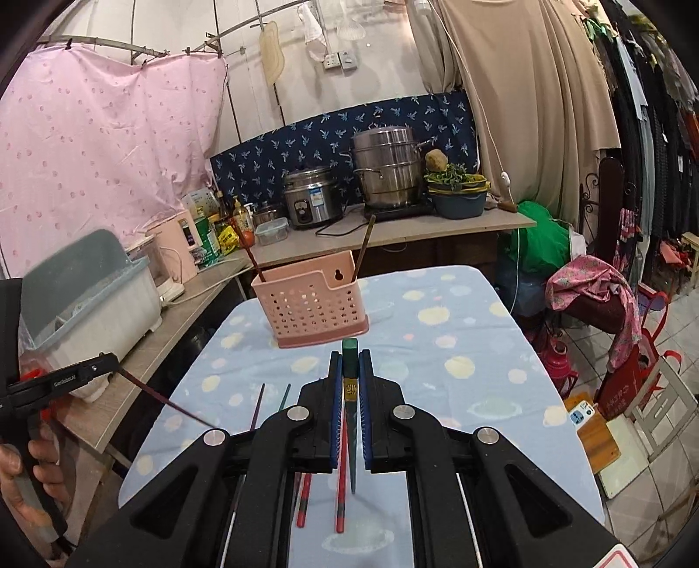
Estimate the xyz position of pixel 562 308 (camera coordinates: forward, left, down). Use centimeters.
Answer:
(83.0, -83.2, 5.9)

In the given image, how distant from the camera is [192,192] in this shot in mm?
1173

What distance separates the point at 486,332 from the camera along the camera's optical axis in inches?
16.69

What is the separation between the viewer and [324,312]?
485mm

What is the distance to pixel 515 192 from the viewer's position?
113.6 cm

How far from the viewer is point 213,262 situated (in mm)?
1033

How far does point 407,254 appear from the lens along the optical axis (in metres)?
0.993

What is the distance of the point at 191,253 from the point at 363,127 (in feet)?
3.243

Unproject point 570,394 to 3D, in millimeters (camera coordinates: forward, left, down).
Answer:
(767, -882, 405)

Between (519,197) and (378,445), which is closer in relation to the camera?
(378,445)

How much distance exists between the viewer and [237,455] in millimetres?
58

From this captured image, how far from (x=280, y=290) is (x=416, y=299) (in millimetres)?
283

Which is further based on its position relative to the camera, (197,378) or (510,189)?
(510,189)

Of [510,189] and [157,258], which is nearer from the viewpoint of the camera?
[157,258]

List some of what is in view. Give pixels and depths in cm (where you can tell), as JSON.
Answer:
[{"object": "rice cooker", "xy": [311, 197], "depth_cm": 109.4}, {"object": "steel steamer", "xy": [387, 168], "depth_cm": 93.7}, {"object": "navy printed cloth", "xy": [341, 136], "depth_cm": 119.7}, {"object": "counter", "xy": [393, 232], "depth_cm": 91.3}, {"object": "pink sheet", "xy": [101, 144]}, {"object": "floor", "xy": [673, 332]}]

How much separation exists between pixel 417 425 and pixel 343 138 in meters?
1.403

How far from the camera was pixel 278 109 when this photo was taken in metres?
1.220

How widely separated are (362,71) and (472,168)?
79.2cm
